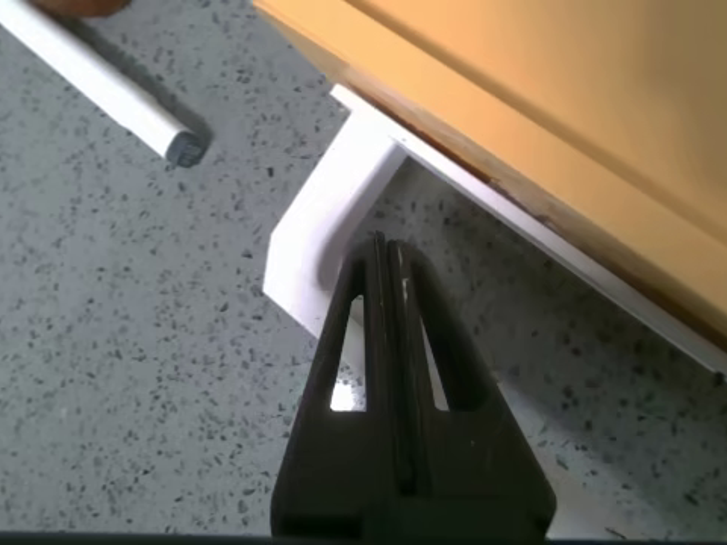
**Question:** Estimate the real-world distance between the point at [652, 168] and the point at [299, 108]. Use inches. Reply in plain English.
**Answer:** The distance separating the point at [652, 168] and the point at [299, 108] is roughly 5.0 inches.

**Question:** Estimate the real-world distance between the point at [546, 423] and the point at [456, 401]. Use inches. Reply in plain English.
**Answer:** The distance separating the point at [546, 423] and the point at [456, 401] is roughly 3.2 inches.

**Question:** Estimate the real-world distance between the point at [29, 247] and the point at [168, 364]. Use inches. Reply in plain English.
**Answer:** The distance separating the point at [29, 247] and the point at [168, 364] is roughly 3.5 inches.

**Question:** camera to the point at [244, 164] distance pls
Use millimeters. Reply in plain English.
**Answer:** The estimated depth of the point at [244, 164] from the camera is 181 millimeters.

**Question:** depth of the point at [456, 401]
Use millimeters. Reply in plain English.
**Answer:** The point at [456, 401] sits 86 millimeters from the camera.

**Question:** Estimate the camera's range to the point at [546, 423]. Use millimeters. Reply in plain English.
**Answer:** Along the camera's viewing axis, the point at [546, 423] is 153 millimeters out.

